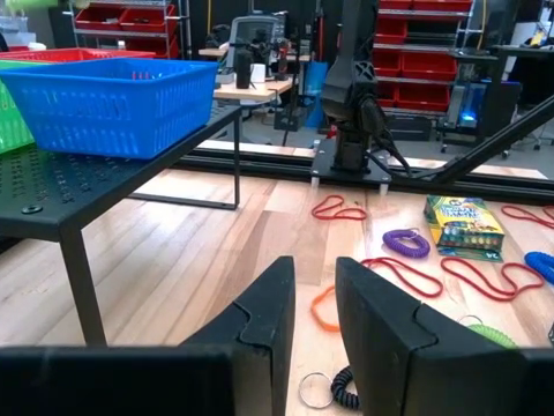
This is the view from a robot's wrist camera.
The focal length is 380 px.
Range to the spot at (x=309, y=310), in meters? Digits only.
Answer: 0.334
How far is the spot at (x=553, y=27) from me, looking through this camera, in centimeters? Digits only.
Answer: 347.6
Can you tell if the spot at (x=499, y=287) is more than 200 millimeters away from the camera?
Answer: Yes
